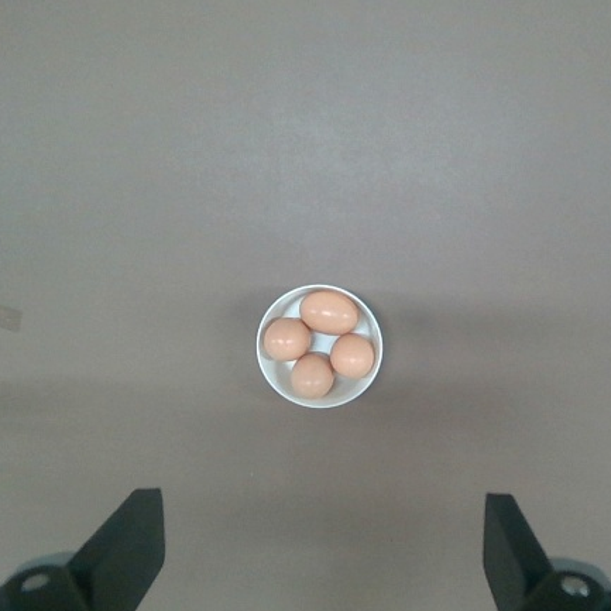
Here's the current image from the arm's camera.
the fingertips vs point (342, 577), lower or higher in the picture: higher
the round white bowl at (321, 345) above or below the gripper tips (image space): above
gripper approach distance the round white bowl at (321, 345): 392mm
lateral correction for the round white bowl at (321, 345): left by 30mm
